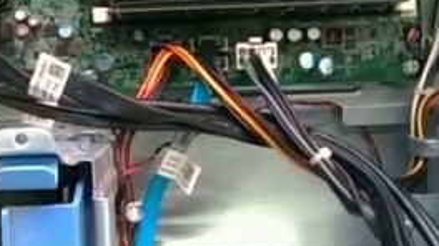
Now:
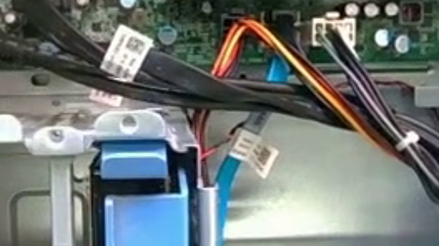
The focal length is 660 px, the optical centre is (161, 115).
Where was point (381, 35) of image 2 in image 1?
[306, 58]
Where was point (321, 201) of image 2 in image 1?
[262, 219]
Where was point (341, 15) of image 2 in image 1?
[264, 40]
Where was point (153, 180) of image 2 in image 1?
[47, 191]
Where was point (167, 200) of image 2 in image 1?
[59, 209]
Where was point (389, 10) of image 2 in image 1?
[312, 34]
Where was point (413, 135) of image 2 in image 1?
[325, 151]
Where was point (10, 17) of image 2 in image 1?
out of view
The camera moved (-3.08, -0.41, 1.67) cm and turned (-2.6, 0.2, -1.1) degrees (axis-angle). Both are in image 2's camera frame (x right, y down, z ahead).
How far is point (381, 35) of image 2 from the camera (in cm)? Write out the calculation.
In image 1: (306, 58)
Lens distortion: small
Corrected for the turn = (306, 58) rotated by (2.6, -0.2, 1.1) degrees = (306, 31)
Disparity in x = 306 - 381 = -75 px
Pixels from centre = 306 - 161 = 145 px
Depth = (focal length * move right - pixels from centre * move ahead) / disparity = (660 * (-3.08) - 145 * 1.67) / (-75) = (-2032.8 - 242.15) / (-75) = -2274.95 / (-75) = 30.3 cm
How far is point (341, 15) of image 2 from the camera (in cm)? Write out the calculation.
In image 1: (264, 40)
Lens distortion: small
Corrected for the turn = (264, 40) rotated by (2.6, -0.2, 1.1) degrees = (264, 12)
Disparity in x = 264 - 341 = -77 px
Pixels from centre = 264 - 161 = 103 px
Depth = (focal length * move right - pixels from centre * move ahead) / disparity = (660 * (-3.08) - 103 * 1.67) / (-77) = (-2032.8 - 172.01) / (-77) = -2204.81 / (-77) = 28.6 cm
